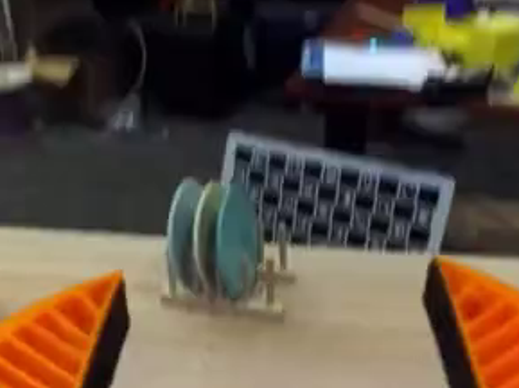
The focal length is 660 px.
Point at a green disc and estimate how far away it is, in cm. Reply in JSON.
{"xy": [185, 202], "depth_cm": 64.5}
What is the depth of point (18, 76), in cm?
326.2
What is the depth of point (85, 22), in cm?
348.3
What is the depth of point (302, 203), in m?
1.781
